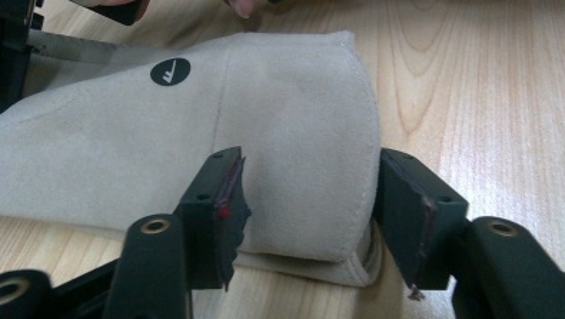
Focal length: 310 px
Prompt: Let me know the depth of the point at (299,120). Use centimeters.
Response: 9.2

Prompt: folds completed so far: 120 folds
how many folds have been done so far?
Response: 120 folds have been done so far.

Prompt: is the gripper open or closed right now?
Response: the gripper is open, with its jaws apart on either side of the fabric.

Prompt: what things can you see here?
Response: there's a folded light grey fabric item with a round black logo, dark gripper jaws, and part of a hand at the top edge.

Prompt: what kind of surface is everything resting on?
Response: a light wood-grain surface

